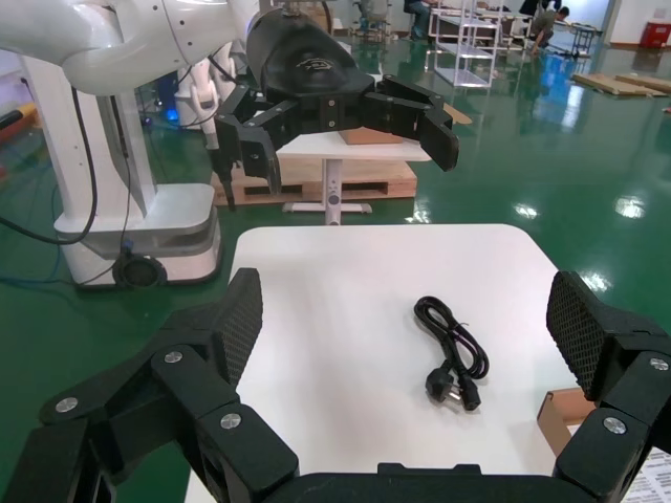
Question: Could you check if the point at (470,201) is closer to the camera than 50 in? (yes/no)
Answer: no

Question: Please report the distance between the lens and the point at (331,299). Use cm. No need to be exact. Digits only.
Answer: 75

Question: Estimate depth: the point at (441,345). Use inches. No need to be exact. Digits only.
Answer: 25

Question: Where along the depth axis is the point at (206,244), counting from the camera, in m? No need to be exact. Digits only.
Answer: 1.95

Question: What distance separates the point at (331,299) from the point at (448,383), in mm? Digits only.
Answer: 254

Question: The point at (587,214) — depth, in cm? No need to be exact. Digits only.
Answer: 251

